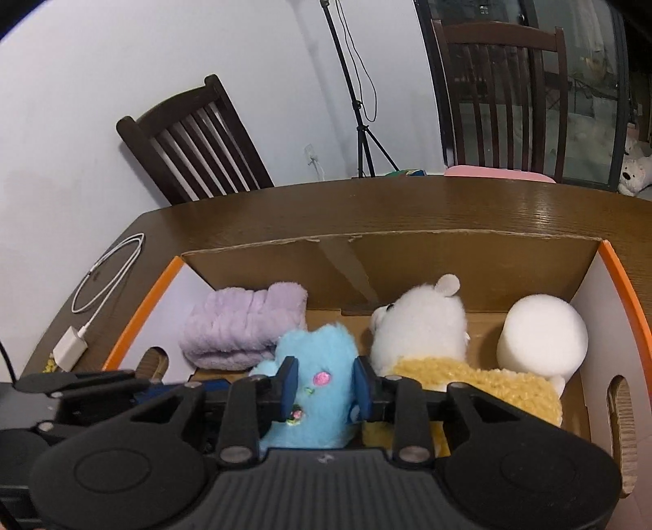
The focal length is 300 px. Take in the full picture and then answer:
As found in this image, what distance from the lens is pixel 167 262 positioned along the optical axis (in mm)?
391

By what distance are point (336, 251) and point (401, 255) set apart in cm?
4.4

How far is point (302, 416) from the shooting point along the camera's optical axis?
125 mm

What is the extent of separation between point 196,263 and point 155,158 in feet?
1.643

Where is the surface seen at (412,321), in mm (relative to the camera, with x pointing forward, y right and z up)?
(158, 46, -15)

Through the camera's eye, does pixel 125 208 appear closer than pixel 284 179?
Yes

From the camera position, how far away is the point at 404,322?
0.161 m

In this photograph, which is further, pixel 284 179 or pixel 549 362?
pixel 284 179

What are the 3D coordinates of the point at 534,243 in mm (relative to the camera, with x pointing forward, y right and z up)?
(150, 125, 31)

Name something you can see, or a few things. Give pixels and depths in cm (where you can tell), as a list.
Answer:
- open cardboard box (448, 244): 17.3 cm
- white plush bear (424, 326): 15.2 cm
- yellow fuzzy garment (481, 383)
- white soft cylinder (542, 338): 13.9 cm
- fluffy light-blue plush (318, 374): 13.7 cm
- folded lilac towel (244, 326): 20.5 cm

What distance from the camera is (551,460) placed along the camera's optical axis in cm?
4.3

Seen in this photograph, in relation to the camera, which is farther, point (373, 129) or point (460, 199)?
point (373, 129)

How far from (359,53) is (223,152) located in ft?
3.244

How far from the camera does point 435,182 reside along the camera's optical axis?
0.333 meters

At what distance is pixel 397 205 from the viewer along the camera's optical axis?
1.048 ft

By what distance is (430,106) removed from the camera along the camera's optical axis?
131.2cm

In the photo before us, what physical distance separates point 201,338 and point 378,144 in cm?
152.4

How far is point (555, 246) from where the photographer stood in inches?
5.70
